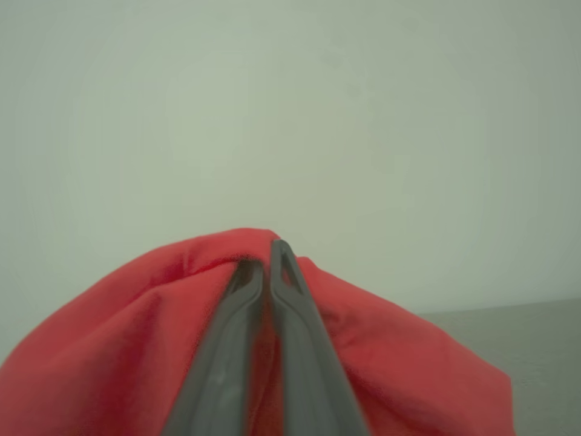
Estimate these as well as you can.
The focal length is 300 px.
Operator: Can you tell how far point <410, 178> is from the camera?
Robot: 20.1 inches
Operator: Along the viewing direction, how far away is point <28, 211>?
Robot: 20.4 inches
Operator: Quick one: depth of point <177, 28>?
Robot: 17.7 inches
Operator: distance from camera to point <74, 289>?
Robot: 21.8 inches
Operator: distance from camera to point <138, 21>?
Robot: 17.6 inches
